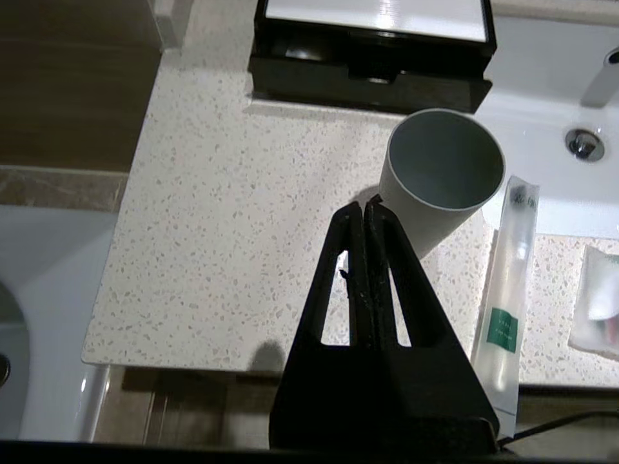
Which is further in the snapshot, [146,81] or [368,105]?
[146,81]

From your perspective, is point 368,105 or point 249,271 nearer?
point 249,271

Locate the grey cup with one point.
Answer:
[441, 174]

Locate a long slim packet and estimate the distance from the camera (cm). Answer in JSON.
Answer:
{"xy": [505, 303], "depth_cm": 32.5}

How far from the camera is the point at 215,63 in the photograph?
0.43 meters

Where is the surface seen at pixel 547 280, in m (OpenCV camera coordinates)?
(0.202, 0.041, 0.347)

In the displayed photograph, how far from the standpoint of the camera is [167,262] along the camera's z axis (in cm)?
34.6

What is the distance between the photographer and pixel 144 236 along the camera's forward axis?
355mm

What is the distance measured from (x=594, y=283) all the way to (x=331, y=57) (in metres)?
0.30

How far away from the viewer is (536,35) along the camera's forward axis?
1.692 ft

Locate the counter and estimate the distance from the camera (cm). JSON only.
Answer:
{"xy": [225, 245], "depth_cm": 35.3}

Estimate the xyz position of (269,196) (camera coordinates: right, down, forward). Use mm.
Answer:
(-34, -31, 372)

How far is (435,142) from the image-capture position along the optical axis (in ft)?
1.00

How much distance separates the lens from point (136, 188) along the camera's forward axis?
1.222 ft

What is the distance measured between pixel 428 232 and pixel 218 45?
0.30m

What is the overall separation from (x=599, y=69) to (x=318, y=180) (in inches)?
17.33

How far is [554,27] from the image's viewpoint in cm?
50.7

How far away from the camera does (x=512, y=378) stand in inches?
12.09

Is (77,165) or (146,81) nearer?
(146,81)

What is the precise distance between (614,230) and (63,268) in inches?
27.20
